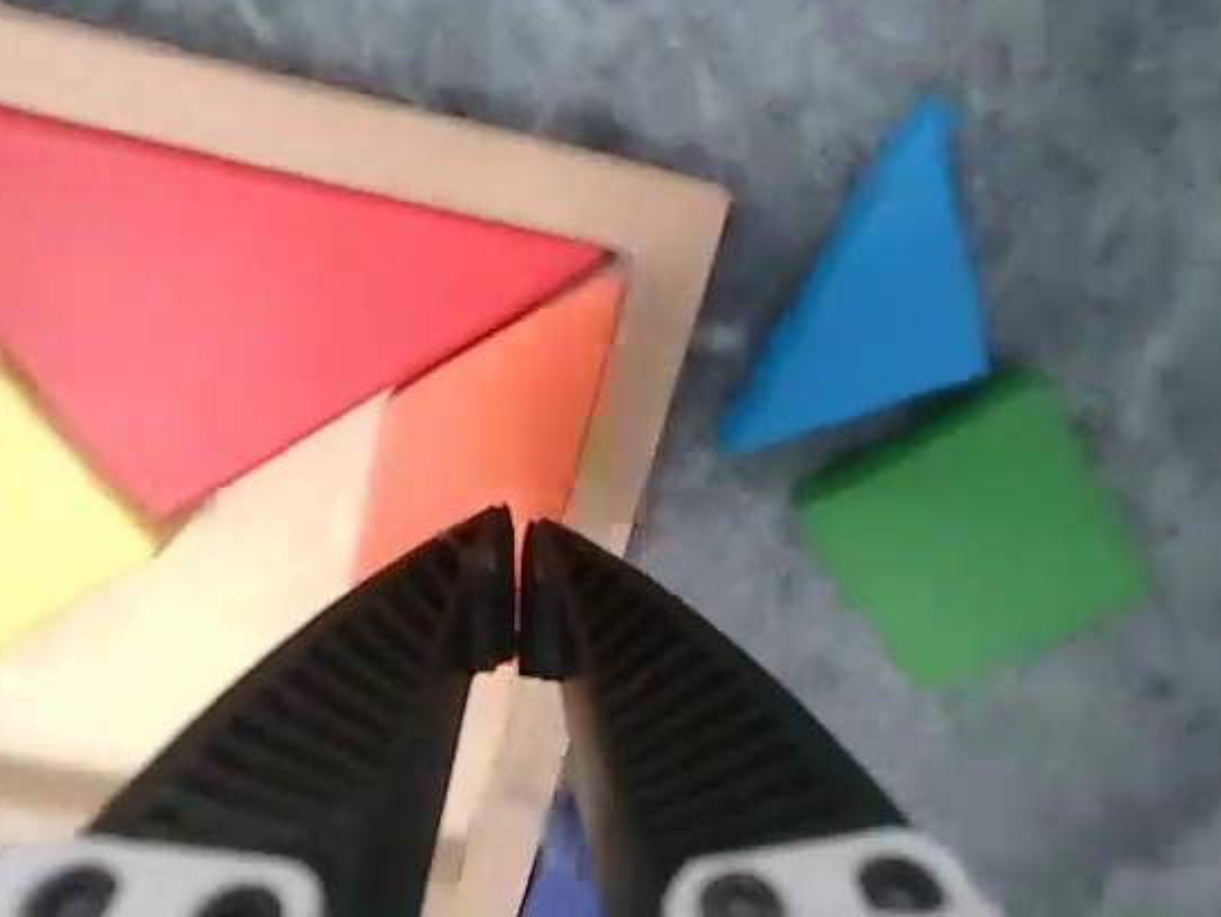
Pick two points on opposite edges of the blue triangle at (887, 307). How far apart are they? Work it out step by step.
Real size ~ 2.4 cm
Endpoints: (815, 265), (989, 367)
Size in pixels = sqrt((989 - 815)**2 + (367 - 265)**2) = 202 px
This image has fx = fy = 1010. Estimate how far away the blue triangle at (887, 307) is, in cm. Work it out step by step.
Distance from the camera = focal length * real size / size in pixels = 1010 * 2.4 / 202 = 12.0 cm
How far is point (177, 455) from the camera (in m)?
0.129
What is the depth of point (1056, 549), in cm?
13.4
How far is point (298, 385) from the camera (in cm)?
12.5
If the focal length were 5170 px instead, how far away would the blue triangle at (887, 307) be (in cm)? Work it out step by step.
Distance from the camera = focal length * real size / size in pixels = 5170 * 2.4 / 202 = 61.4 cm
